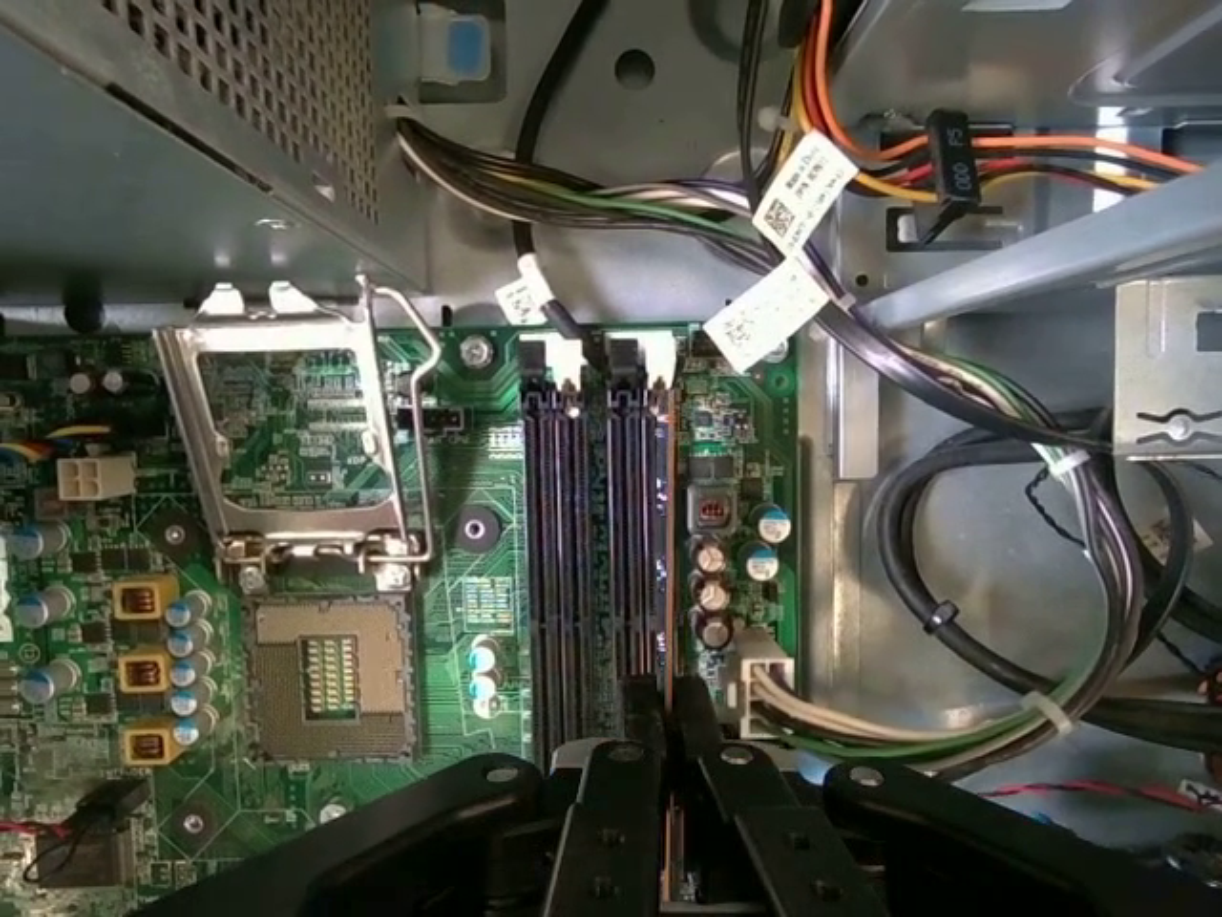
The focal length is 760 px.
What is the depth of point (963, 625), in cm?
20.6
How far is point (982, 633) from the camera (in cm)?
20.5
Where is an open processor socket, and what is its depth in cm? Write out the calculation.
Pixel: (327, 671)
Opposite edges: (255, 679), (411, 675)
Size in pixels = sqrt((411 - 255)^2 + (679 - 675)^2) = 156 px
Actual size: about 3.9 cm
Distance = focal length * actual size / size in pixels = 760 * 3.9 / 156 = 19.0 cm
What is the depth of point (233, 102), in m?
0.092
